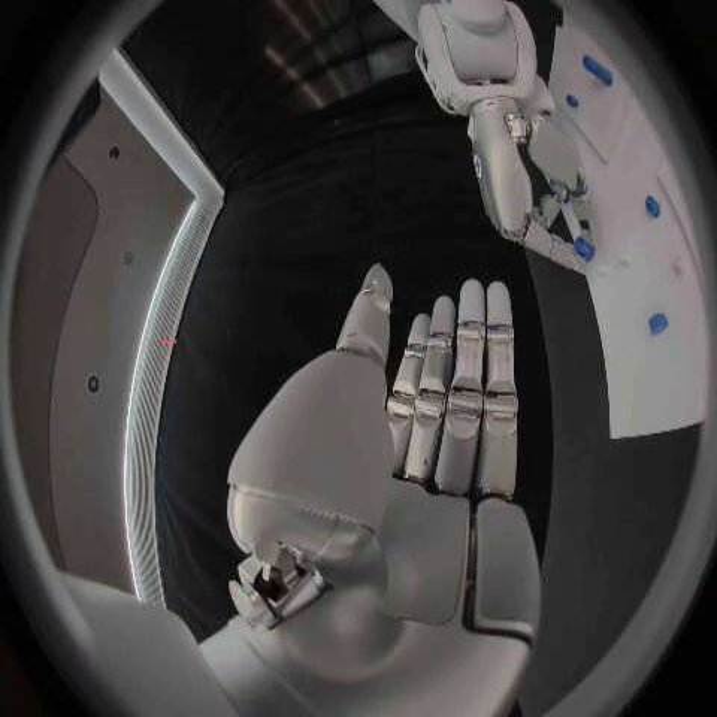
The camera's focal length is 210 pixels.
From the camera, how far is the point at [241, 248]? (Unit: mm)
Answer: Estimated at 1037 mm.
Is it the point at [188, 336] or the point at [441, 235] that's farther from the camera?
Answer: Looks like the point at [188, 336].
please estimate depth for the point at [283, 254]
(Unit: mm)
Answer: Approximately 915 mm.
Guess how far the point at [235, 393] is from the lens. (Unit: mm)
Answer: It's roughly 777 mm from the lens.
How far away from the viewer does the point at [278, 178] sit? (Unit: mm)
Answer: Around 1157 mm.
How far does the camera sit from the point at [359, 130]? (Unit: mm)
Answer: The depth is 1088 mm.
